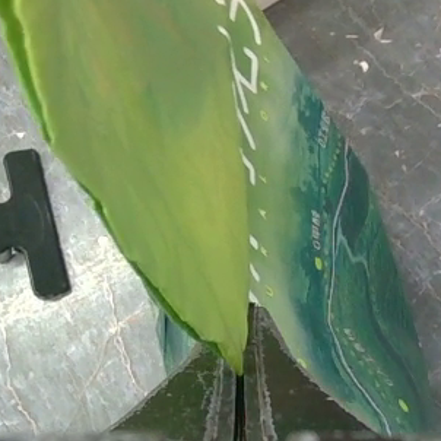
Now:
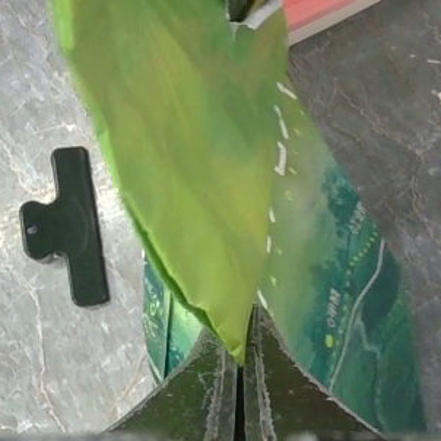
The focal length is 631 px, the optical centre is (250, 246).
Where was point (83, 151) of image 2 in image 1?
[34, 153]
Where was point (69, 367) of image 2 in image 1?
[35, 360]
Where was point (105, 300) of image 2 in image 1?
[66, 289]
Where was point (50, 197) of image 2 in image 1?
[5, 198]
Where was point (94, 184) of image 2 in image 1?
[47, 182]
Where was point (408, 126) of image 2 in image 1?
[336, 94]
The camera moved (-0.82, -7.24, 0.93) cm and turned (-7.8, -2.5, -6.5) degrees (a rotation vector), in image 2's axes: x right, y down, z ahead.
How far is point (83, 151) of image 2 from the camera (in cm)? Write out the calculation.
Same point in image 1: (34, 153)
Lens distortion: small
Corrected for the turn = (34, 153) rotated by (7.8, 2.5, 6.5) degrees = (75, 42)
Disparity in y = 42 - 151 = -109 px
Pixels from centre = 42 - 246 = -204 px
Depth = (focal length · move down - pixels from centre · move ahead) / disparity = (631 · (-7.24) - (-204) · 0.93) / (-109) = (-4568.44 - (-189.72)) / (-109) = -4378.72 / (-109) = 40.2 cm
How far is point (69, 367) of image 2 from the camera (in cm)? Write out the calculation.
Same point in image 1: (35, 360)
Lens distortion: small
Corrected for the turn = (35, 360) rotated by (7.8, 2.5, 6.5) degrees = (61, 249)
Disparity in y = 249 - 367 = -118 px
Pixels from centre = 249 - 246 = 3 px
Depth = (focal length · move down - pixels from centre · move ahead) / disparity = (631 · (-7.24) - 3 · 0.93) / (-118) = (-4568.44 - 2.79) / (-118) = -4571.23 / (-118) = 38.7 cm
